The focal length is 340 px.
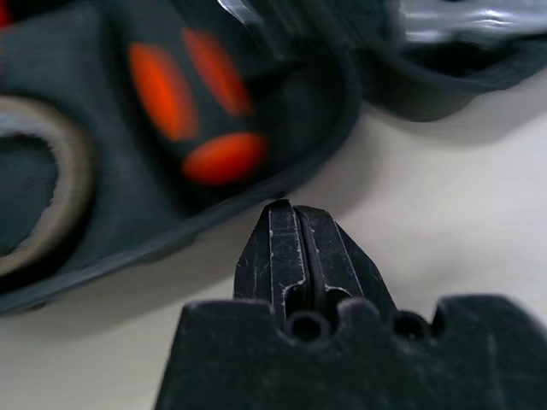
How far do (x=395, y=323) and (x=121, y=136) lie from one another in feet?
0.274

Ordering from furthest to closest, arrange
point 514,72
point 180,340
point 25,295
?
point 514,72, point 25,295, point 180,340

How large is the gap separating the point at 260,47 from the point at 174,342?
93 millimetres

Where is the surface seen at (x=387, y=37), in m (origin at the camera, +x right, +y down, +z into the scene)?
(0.037, -0.053, 0.108)

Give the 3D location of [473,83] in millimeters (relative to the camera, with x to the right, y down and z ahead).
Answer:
(60, -35, 100)

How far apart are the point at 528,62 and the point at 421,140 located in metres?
0.037

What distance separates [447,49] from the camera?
11.2 centimetres

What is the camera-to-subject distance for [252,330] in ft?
0.180

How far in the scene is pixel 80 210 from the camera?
0.090 metres

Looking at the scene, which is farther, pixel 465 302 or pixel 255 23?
pixel 255 23

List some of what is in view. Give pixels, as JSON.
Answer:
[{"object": "tape roll", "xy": [51, 196]}]

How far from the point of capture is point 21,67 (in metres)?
0.100

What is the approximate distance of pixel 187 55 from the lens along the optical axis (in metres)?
0.101

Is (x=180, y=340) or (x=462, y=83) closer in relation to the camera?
(x=180, y=340)

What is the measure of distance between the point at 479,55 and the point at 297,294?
0.328ft

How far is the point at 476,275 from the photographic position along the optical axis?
0.338 feet

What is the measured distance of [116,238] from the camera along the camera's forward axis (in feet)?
0.281

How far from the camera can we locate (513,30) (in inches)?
4.30
